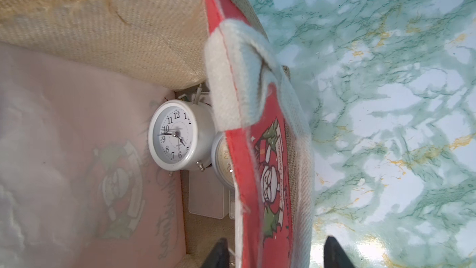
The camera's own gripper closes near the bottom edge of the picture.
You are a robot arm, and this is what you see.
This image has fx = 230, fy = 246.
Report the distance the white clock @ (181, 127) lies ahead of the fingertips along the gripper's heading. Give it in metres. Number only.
0.18
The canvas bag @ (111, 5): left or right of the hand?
left
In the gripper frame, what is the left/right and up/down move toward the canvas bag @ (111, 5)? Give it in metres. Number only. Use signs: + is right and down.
[-0.08, -0.09]
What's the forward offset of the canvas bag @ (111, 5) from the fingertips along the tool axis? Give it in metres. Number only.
0.07
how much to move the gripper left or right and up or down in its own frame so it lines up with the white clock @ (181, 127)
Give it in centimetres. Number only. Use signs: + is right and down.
[-11, 4]
